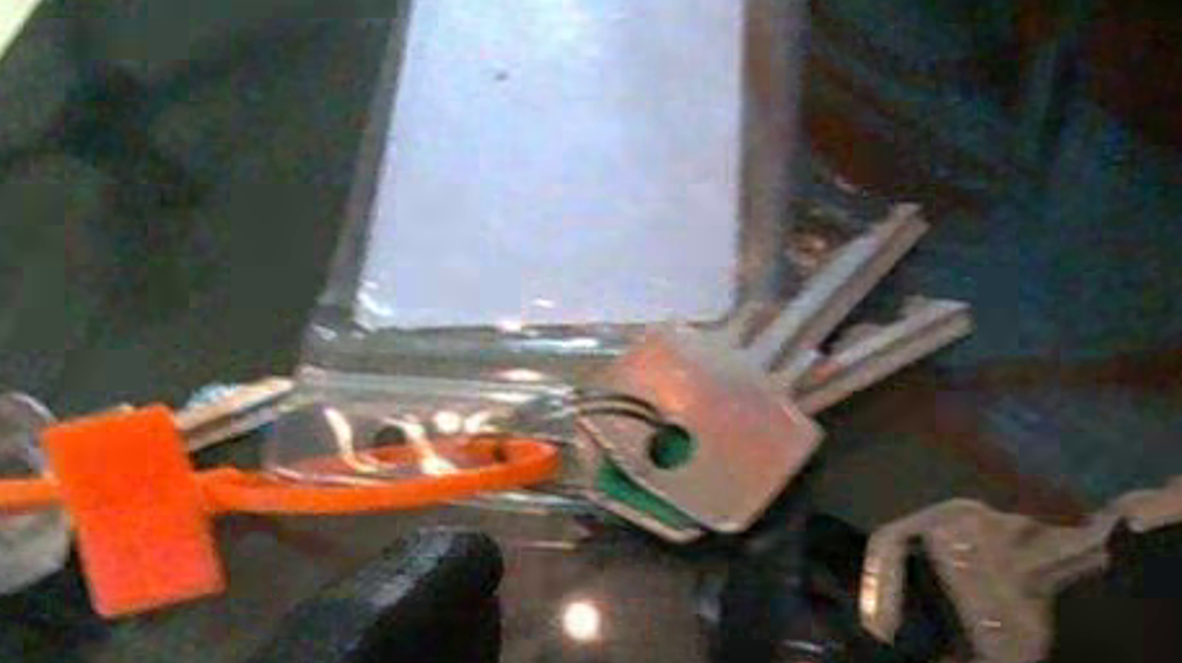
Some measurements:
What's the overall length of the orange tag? Roughly 0.9 in at its longest.
